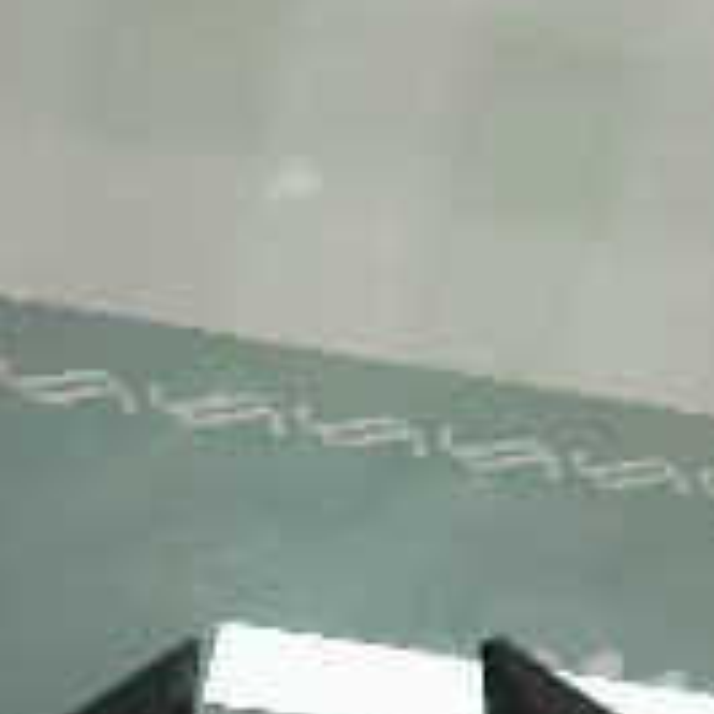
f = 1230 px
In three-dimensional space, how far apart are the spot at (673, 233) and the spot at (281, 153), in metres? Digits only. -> 0.09
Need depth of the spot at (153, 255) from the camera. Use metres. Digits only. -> 0.28
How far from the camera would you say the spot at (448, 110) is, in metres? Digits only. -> 0.28
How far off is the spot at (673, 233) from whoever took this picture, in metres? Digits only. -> 0.29
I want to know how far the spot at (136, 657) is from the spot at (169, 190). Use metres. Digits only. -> 0.12
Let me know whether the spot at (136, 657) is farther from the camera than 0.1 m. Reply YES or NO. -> YES.
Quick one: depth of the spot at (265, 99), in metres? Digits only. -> 0.27
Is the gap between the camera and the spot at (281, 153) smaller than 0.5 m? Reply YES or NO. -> YES.
